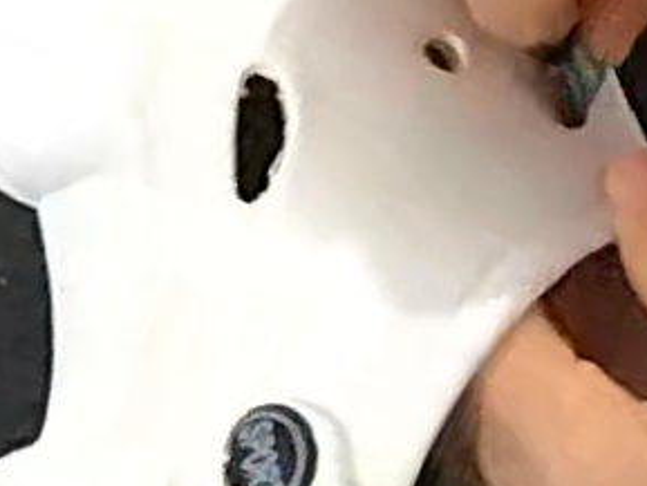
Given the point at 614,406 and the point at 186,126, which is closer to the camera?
the point at 614,406

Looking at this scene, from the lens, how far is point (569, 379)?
223mm

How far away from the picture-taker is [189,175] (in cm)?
24.2

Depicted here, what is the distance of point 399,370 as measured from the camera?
0.222m

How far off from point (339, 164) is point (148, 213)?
32mm

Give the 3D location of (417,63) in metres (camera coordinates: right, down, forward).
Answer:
(0.015, -0.029, 0.246)

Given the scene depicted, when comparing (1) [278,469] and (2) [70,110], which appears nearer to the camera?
(1) [278,469]

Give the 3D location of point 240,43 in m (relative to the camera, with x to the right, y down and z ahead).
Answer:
(-0.013, -0.031, 0.242)

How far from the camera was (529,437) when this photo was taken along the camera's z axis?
0.221 meters

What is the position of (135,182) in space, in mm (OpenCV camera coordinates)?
(-30, -10, 247)

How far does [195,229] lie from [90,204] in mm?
22

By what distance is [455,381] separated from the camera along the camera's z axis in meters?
0.222

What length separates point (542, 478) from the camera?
0.220 m

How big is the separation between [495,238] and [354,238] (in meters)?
0.022

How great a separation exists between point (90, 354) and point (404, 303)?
0.182 ft

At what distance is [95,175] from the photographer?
0.252 metres

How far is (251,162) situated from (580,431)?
0.213 ft

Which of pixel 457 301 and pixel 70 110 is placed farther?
pixel 70 110

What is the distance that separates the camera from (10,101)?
0.849ft

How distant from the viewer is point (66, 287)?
10.06 inches

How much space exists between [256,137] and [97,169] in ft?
0.095
